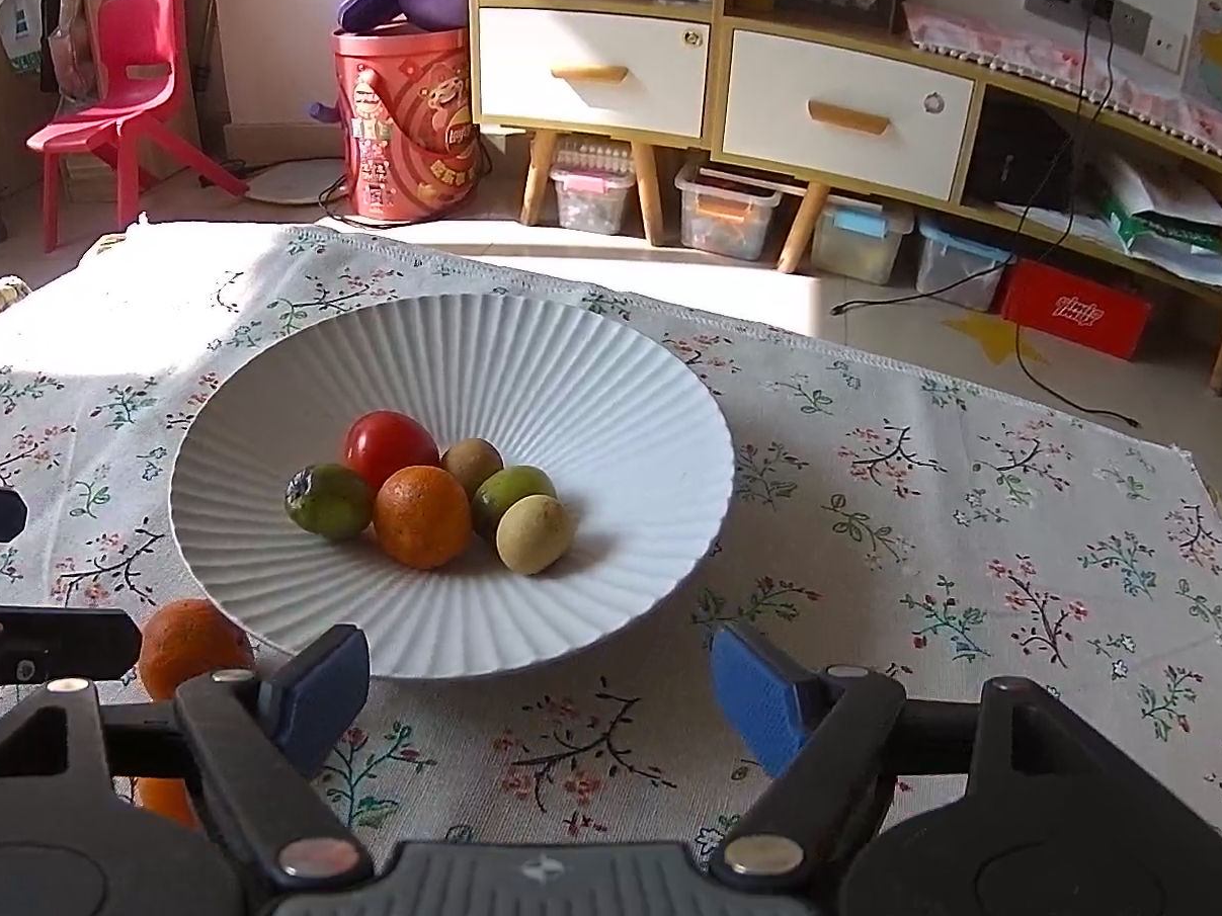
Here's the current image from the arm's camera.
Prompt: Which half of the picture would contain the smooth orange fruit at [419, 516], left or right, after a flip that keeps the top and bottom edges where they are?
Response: Right.

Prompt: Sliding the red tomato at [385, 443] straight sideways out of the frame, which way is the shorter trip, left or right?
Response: Left.

